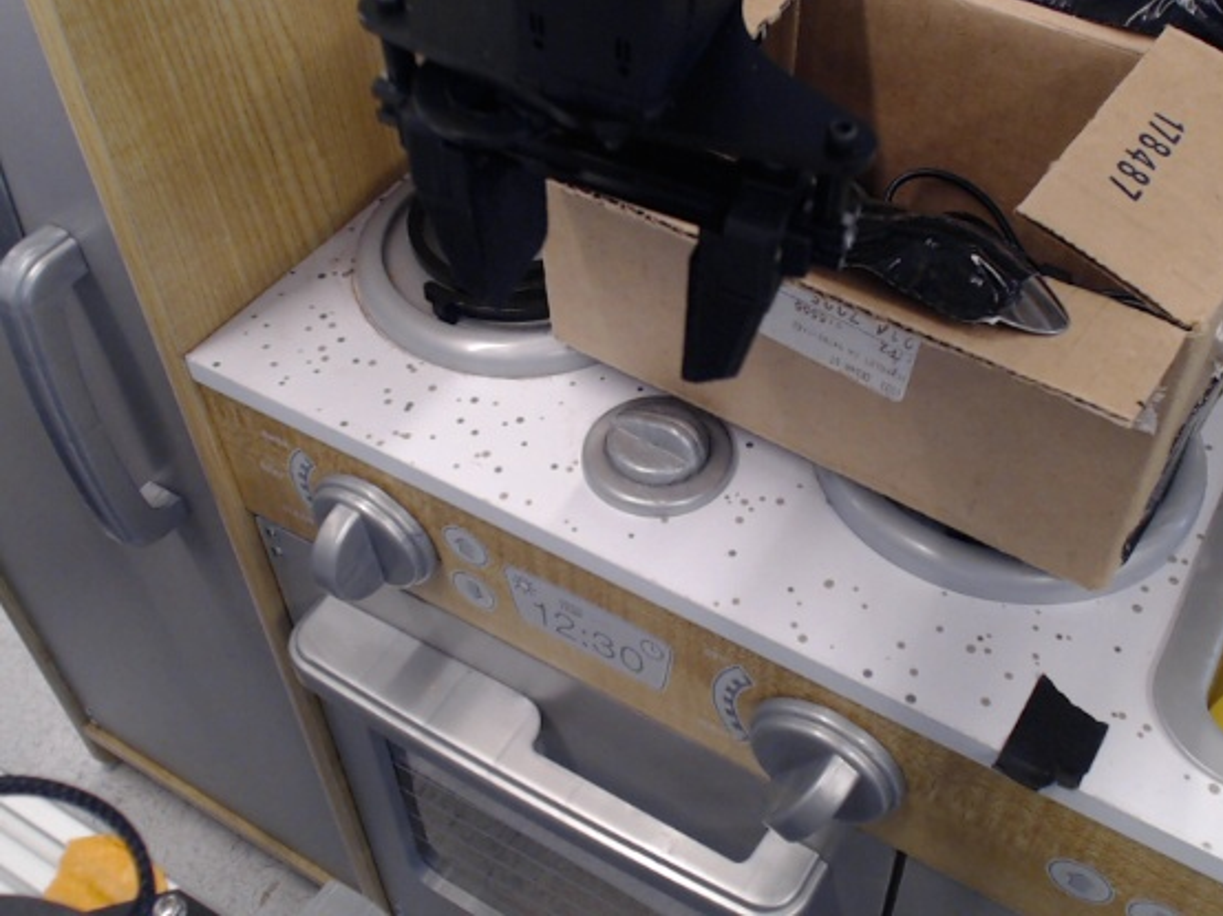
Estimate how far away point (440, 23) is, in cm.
25.2
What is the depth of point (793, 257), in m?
0.256
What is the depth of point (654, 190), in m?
0.257
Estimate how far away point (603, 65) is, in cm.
22.9
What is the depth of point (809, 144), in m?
0.236
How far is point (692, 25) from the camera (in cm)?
23.5
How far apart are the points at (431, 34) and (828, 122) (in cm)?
7.6
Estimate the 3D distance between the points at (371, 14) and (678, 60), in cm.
6.2
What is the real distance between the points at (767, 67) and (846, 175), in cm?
2.9
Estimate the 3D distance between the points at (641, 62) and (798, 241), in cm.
4.7
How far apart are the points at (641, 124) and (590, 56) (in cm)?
1.5
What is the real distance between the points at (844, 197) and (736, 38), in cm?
3.8
